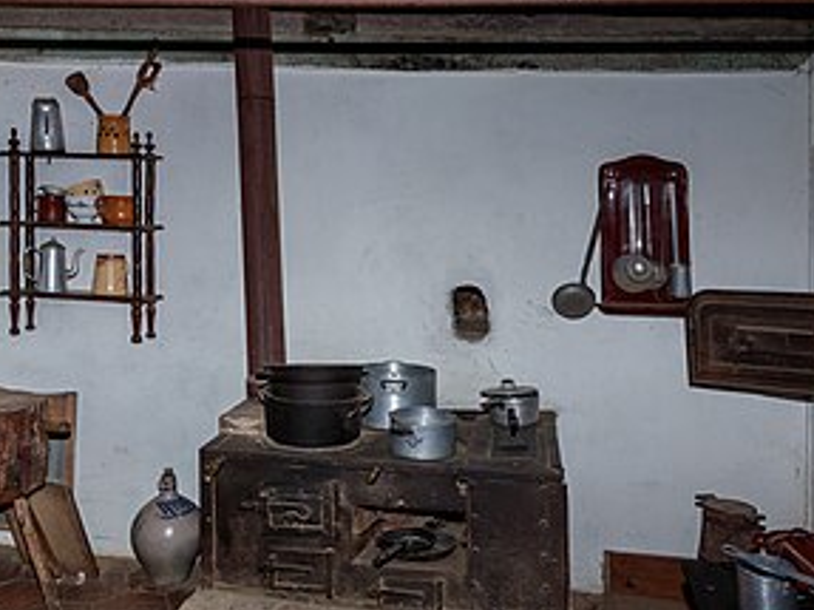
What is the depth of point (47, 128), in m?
3.677
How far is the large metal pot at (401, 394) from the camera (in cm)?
330.9
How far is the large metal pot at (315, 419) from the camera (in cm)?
288.1
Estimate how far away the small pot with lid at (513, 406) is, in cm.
312.1
